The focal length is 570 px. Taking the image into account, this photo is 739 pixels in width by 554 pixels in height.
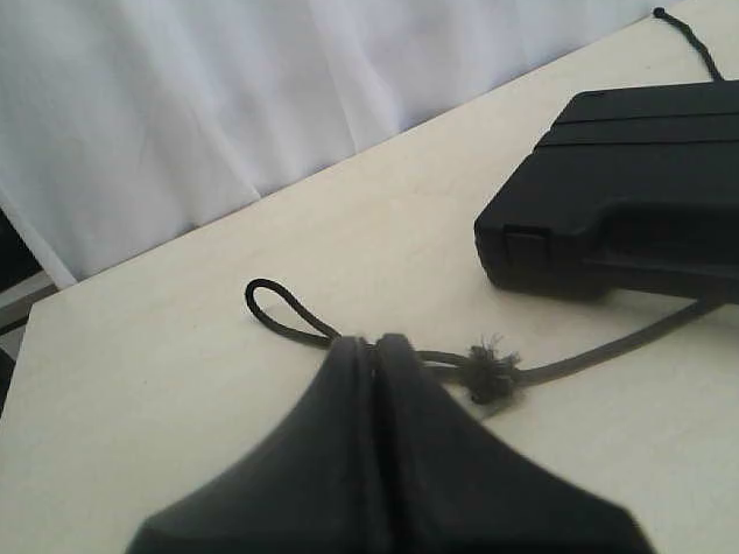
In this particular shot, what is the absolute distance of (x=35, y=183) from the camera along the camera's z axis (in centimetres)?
58.5

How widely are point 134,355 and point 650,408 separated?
40.2 cm

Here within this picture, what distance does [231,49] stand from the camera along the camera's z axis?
579 mm

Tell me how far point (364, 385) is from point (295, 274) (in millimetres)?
430

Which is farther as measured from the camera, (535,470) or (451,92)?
(451,92)

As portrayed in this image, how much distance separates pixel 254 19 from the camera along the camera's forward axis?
1.877 ft

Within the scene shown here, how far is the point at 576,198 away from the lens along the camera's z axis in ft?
1.197

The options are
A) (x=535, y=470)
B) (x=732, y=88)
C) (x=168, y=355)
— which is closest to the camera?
(x=535, y=470)

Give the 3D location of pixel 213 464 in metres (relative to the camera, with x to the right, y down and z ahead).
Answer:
(-0.099, 0.119, 0.375)

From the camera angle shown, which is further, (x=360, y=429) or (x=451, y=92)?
(x=451, y=92)

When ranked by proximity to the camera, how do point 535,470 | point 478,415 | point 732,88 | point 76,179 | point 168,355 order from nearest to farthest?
point 535,470 → point 478,415 → point 732,88 → point 168,355 → point 76,179

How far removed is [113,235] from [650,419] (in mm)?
558

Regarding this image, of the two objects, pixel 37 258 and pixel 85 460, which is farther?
pixel 37 258

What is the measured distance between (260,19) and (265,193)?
0.190 m

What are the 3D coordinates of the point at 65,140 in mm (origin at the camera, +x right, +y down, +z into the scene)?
(-303, -136, 572)

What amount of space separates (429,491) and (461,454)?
0.011m

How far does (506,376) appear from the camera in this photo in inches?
13.44

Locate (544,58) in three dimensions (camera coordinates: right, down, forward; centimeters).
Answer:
(22.4, -27.8, 72.5)

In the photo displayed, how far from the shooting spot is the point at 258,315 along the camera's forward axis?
18.99 inches

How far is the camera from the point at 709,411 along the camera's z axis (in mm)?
294

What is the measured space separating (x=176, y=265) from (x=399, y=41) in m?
0.350

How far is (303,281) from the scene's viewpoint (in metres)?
0.509

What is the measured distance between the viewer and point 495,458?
2.80 inches
